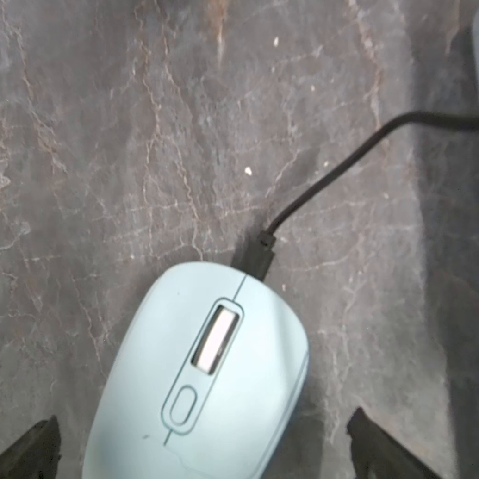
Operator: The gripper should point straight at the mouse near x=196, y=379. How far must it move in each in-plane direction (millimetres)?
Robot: left: 2mm; up: 16mm
